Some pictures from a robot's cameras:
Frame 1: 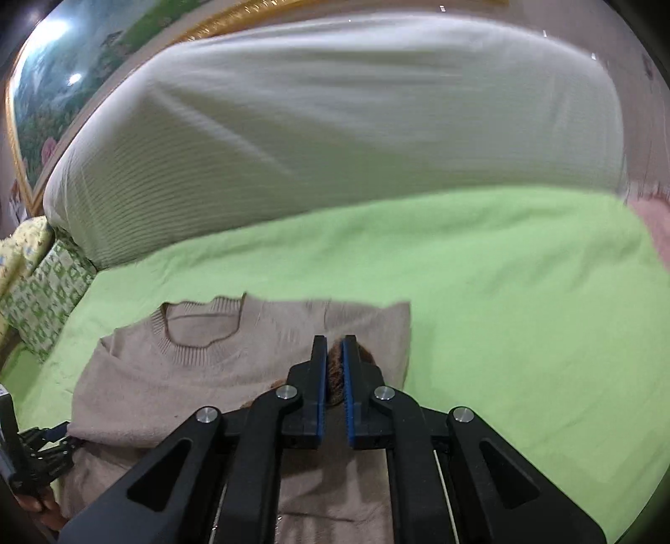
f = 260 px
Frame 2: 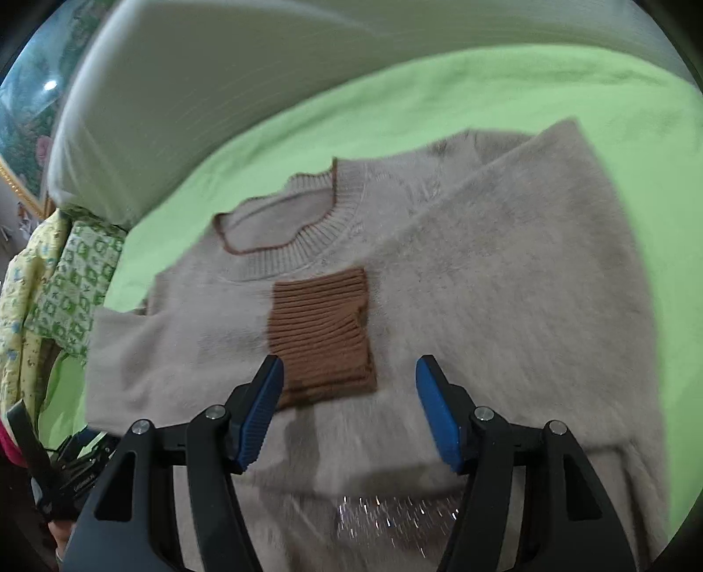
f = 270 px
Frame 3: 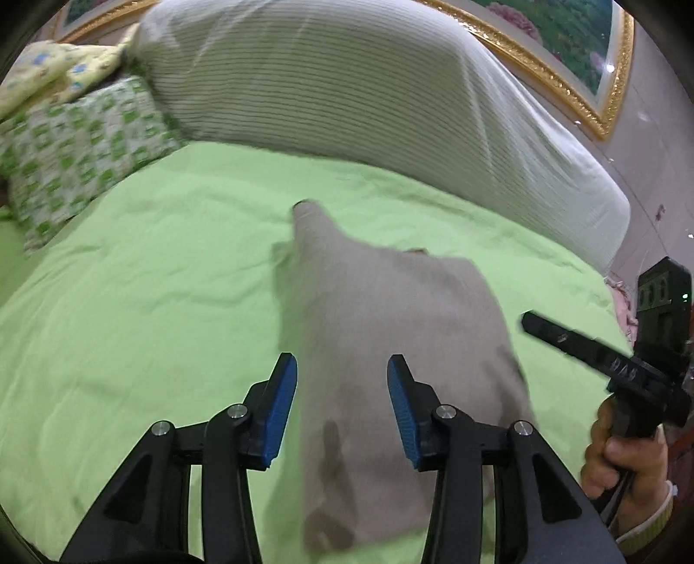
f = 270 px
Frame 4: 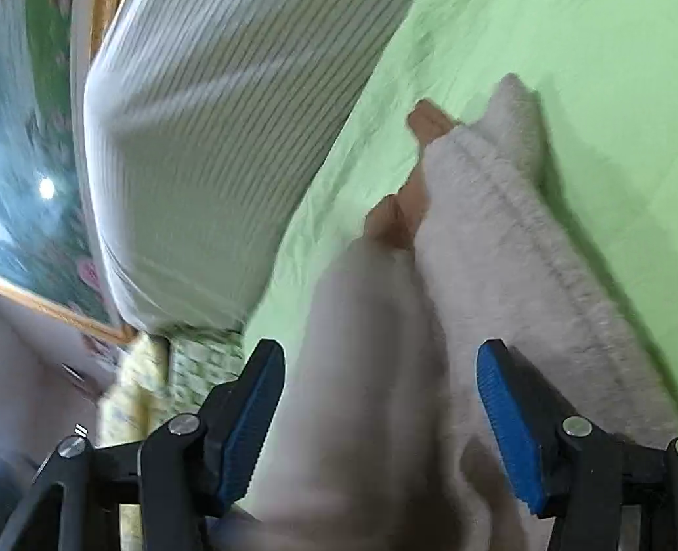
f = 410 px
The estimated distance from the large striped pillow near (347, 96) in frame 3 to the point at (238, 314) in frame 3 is 40.4cm.
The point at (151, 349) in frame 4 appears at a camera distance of 91.7cm.
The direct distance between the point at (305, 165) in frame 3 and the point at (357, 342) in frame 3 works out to 33.6cm.
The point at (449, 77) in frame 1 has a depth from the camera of 23.6cm.
